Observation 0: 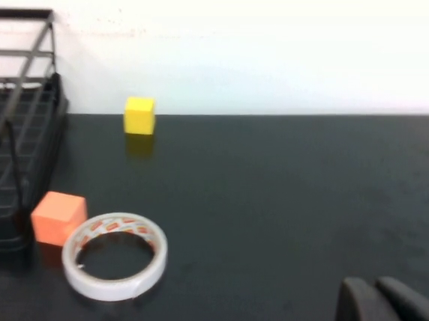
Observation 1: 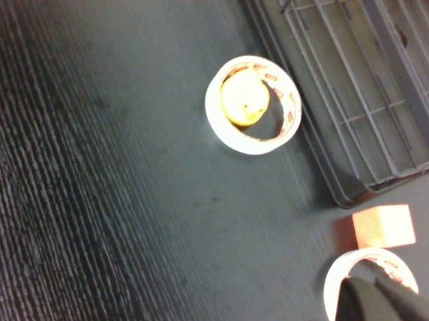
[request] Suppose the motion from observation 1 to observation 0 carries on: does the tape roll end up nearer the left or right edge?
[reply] left
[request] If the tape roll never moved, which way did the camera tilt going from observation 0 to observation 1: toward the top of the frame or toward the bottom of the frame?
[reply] toward the bottom of the frame
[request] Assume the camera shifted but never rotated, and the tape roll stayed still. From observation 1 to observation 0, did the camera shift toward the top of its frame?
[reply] yes
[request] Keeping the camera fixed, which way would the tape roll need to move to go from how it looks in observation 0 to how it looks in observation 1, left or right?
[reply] right
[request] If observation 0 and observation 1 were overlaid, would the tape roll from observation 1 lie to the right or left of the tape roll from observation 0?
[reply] right
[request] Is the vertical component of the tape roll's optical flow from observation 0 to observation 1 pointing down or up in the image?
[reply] up
